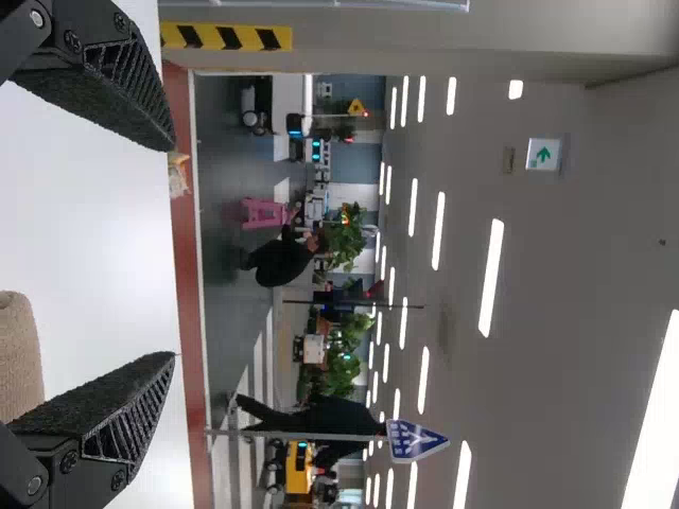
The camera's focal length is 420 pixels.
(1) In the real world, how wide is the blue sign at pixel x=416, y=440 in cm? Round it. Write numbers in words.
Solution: forty-eight centimetres
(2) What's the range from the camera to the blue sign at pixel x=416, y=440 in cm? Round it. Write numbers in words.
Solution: three hundred forty-one centimetres
